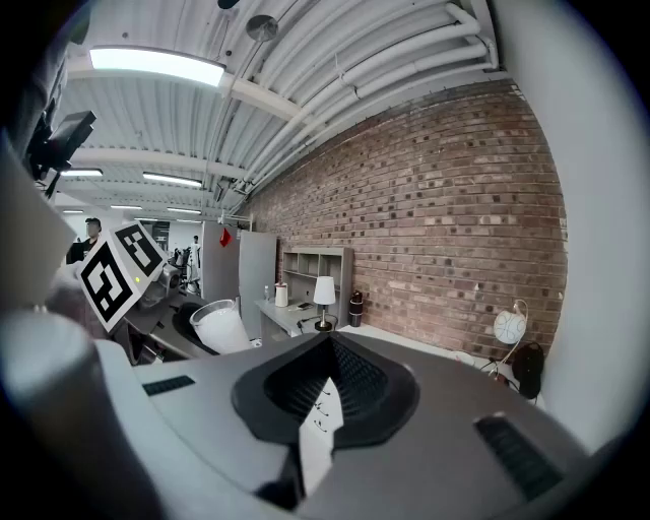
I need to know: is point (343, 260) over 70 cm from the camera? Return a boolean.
true
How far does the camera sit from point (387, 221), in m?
approx. 1.013 m
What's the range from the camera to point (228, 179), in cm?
approx. 292.2 cm
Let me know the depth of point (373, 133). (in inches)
approx. 42.0 in
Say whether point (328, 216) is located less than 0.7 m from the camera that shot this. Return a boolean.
false
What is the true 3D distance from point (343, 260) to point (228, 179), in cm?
approx. 352.0 cm
